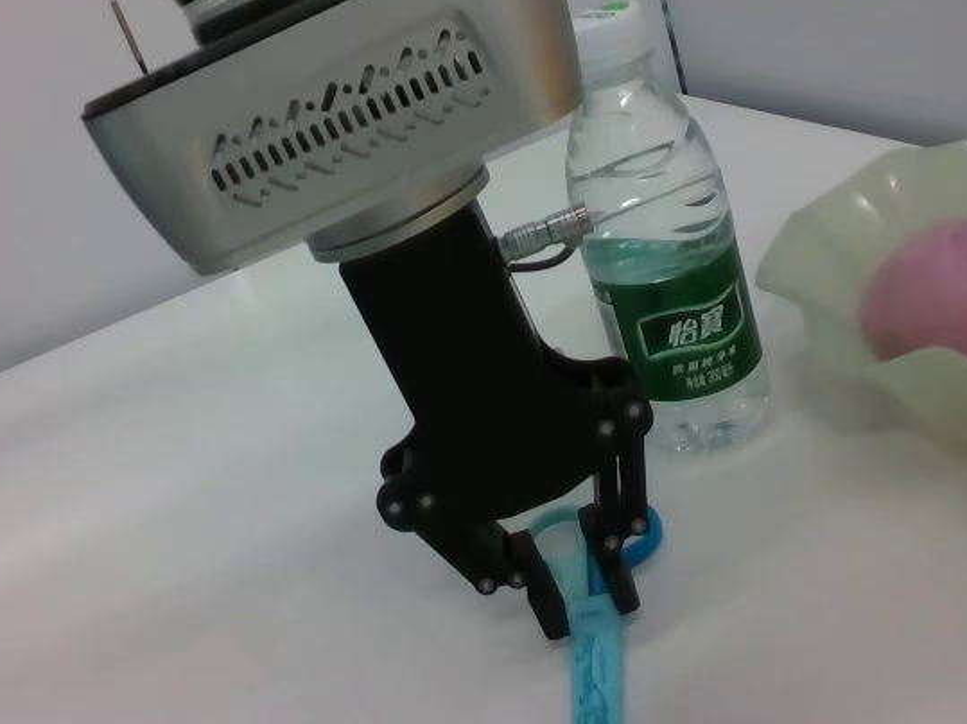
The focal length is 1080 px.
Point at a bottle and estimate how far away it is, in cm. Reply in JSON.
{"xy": [666, 257], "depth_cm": 40.3}
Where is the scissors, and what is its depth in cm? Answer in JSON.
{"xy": [594, 669], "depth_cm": 34.9}
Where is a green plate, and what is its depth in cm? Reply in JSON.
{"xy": [835, 249], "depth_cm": 47.2}
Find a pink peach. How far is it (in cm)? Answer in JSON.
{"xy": [955, 294], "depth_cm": 41.1}
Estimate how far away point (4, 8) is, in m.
0.736
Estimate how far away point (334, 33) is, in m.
0.234
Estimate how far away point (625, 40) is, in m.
0.382
